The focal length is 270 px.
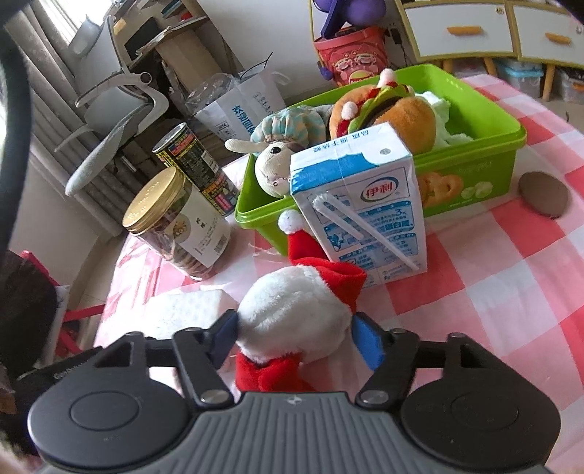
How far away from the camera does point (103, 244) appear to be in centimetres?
143.7

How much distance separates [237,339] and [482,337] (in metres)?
0.152

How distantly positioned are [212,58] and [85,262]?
1406 mm

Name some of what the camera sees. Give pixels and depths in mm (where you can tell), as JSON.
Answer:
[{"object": "brown flat stone", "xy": [544, 198]}, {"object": "green bin", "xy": [471, 171], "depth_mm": 167}, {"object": "burger plush", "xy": [386, 109], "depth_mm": 155}, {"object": "gold-lidded cookie jar", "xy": [175, 226], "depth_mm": 244}, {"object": "tall can", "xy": [197, 164], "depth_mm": 298}, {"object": "rabbit plush", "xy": [274, 164], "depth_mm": 211}]

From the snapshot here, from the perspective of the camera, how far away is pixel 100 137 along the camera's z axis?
1.112 m

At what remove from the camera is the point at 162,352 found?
3.18 inches

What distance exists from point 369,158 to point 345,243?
0.179 ft

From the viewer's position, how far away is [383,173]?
0.122 meters

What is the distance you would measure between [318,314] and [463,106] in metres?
0.266

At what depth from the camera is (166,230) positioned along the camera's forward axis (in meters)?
0.241

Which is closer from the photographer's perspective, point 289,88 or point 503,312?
point 503,312

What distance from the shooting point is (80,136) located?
1059 mm

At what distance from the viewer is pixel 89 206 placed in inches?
46.62

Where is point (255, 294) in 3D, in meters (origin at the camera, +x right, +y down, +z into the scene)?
(-0.020, 0.021, 0.141)

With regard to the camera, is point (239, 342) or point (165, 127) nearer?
point (239, 342)

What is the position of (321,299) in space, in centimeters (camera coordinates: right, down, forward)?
(1.5, 2.5, 14.8)

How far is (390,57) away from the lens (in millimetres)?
840

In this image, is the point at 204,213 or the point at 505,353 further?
the point at 204,213
